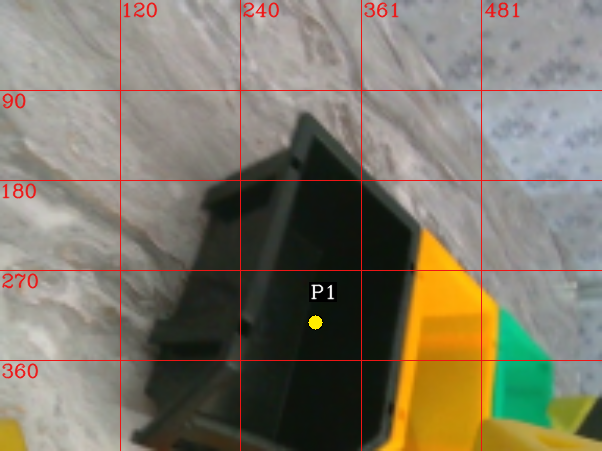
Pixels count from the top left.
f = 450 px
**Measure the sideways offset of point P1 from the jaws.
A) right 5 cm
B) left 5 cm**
A)

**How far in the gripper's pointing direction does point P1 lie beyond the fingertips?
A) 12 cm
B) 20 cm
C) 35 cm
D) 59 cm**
B)

